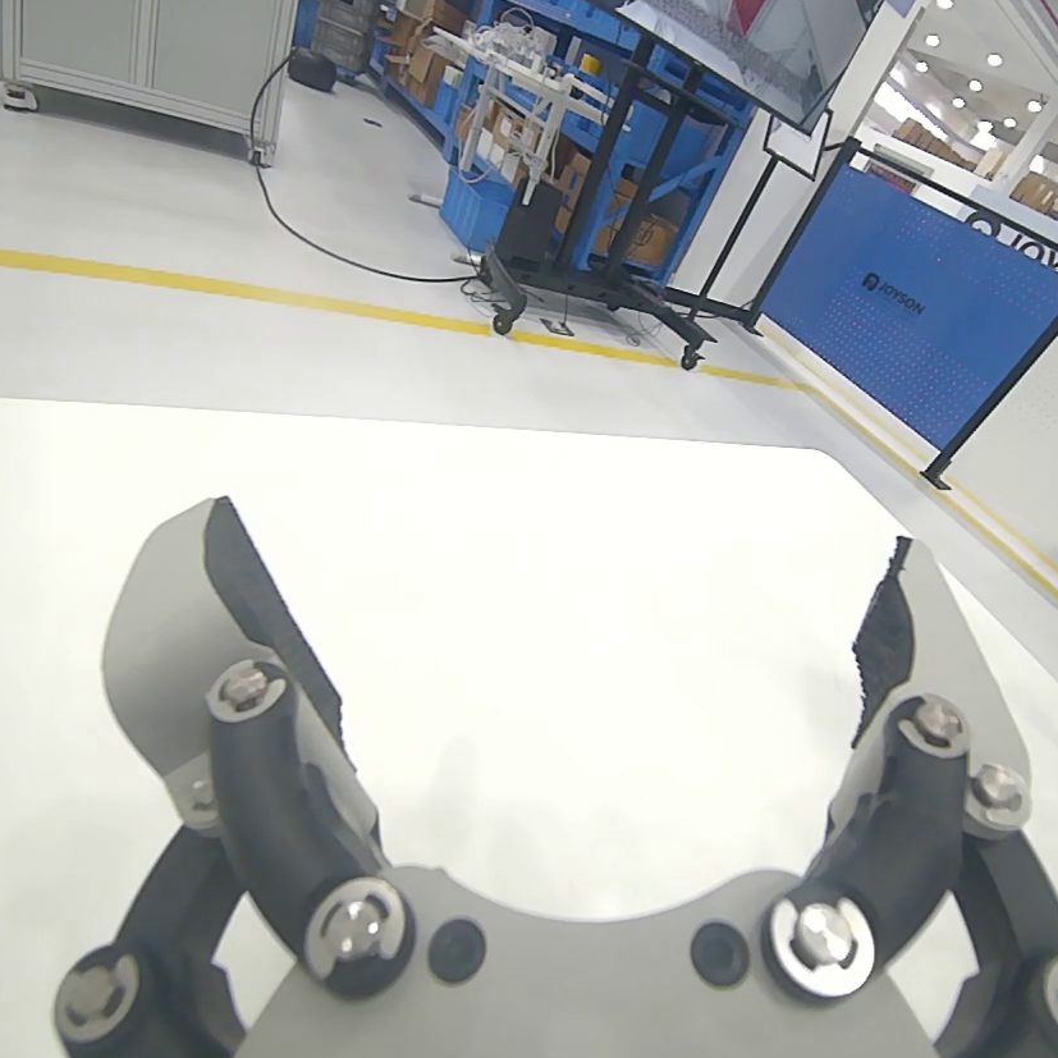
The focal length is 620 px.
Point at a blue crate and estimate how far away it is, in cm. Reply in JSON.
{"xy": [472, 207], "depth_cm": 278.6}
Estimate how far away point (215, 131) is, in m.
2.700
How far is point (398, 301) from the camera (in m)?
2.110
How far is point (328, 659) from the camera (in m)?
0.298
